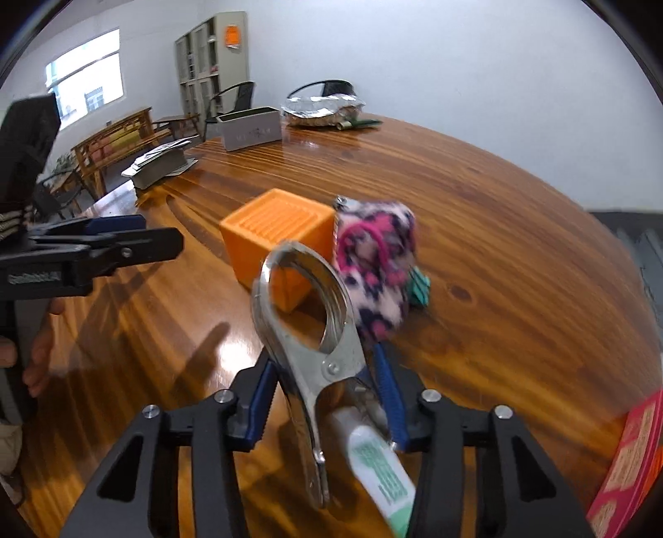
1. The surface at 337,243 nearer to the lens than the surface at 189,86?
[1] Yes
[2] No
[1] Yes
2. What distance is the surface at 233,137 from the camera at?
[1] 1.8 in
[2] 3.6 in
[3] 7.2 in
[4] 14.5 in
[4] 14.5 in
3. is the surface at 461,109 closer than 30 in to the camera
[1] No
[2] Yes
[1] No
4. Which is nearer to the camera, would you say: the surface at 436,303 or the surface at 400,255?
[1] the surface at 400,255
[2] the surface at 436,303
[1] the surface at 400,255
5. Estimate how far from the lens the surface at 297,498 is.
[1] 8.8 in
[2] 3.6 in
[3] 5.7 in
[2] 3.6 in
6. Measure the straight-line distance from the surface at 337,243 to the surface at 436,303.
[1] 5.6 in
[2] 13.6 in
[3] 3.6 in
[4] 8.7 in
[3] 3.6 in
